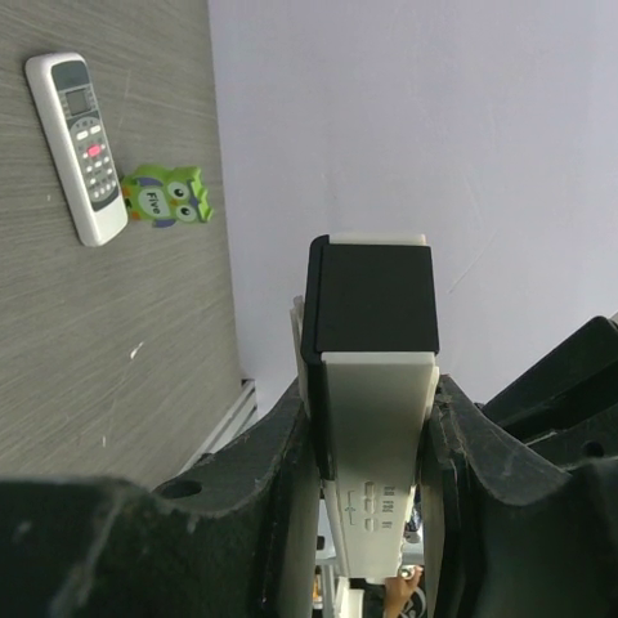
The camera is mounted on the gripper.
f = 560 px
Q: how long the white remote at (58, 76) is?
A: 13 cm.
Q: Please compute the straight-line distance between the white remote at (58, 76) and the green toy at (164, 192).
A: 12 cm
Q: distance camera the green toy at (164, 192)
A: Around 48 cm.
